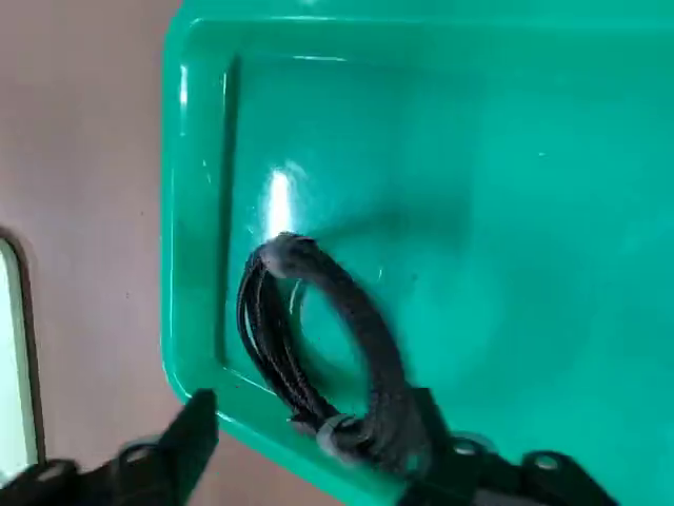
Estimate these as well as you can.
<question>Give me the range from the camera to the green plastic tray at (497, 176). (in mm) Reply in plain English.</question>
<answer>The range from the camera to the green plastic tray at (497, 176) is 186 mm.</answer>
